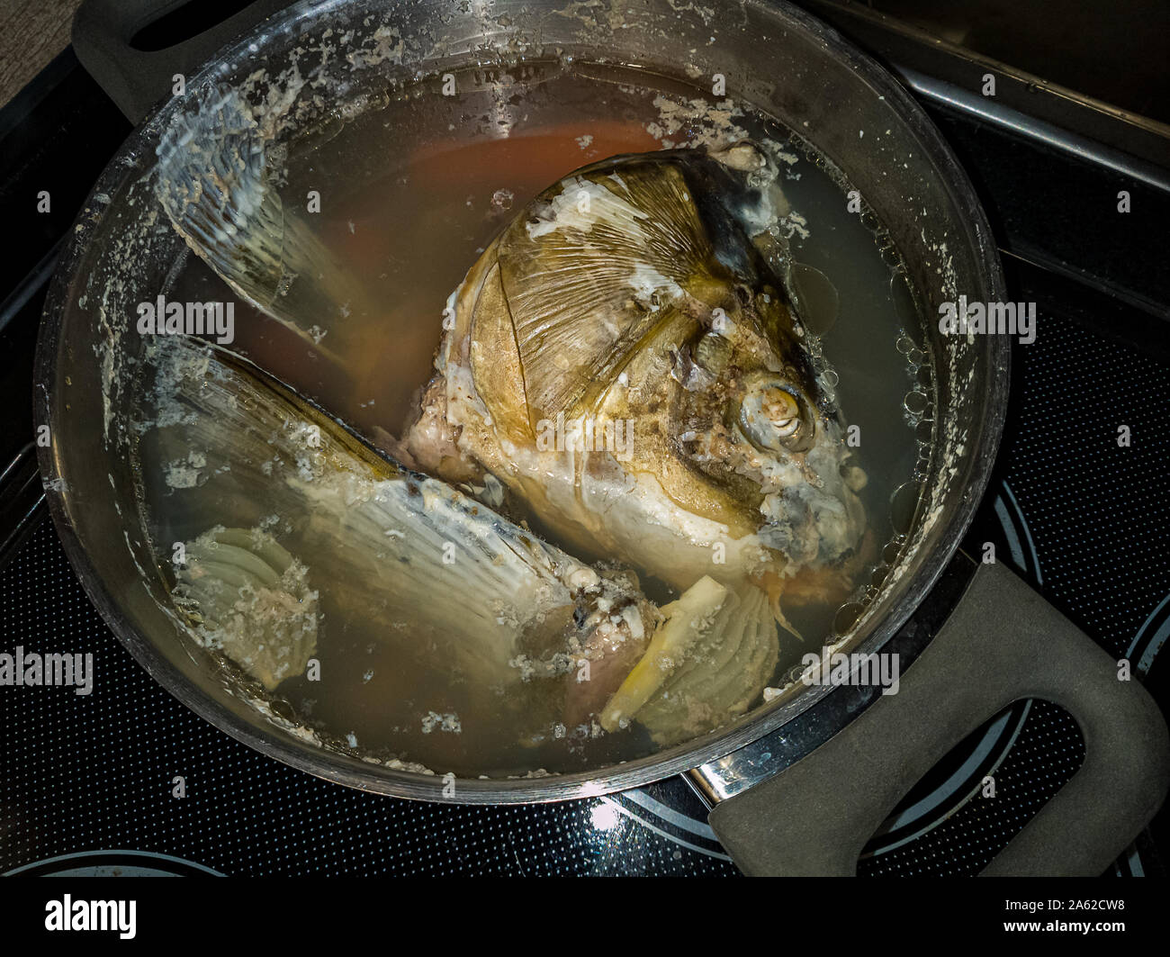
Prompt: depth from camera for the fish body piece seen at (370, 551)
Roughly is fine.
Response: As far as I can tell, the fish body piece seen at (370, 551) is 317 mm from the camera.

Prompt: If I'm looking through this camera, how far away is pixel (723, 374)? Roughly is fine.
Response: The range from the camera to pixel (723, 374) is 310 mm.

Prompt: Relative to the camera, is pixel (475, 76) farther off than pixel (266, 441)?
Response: Yes.

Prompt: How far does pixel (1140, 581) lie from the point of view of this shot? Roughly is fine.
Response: The camera depth at pixel (1140, 581) is 324 mm.

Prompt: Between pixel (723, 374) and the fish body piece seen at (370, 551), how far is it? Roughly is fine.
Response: A string stretched from the fish body piece seen at (370, 551) to pixel (723, 374) would measure 105 mm.

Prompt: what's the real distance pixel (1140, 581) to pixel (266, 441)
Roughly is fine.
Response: Straight-line distance, pixel (1140, 581) to pixel (266, 441): 242 mm.

